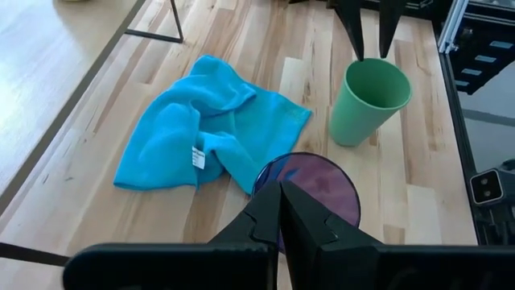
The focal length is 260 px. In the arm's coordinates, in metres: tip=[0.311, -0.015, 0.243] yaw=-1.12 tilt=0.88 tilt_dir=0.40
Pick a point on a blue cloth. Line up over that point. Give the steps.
Blue cloth: pixel (215, 113)
Going straight down, the gripper lands at: (256, 264)
Offset right in the image: about -0.066 m
Offset up in the image: about 0.212 m
Image right, in the arm's axes = (cos(yaw), sin(yaw)) = (cos(-1.12), sin(-1.12)) = (0.436, -0.900)
Image up, in the arm's axes = (-sin(yaw), cos(yaw)) = (0.900, 0.436)
Move = offset right * image right + offset up * image up = -0.066 * (0.436, -0.900) + 0.212 * (0.900, 0.436) = (0.162, 0.152) m
New position = tip + move = (0.311, -0.015) + (0.162, 0.152) = (0.473, 0.137) m
Distance to move = sqrt(0.162^2 + 0.152^2) = 0.222 m
Lined up to begin with (within 0.02 m)? 0.222 >= 0.02, so no
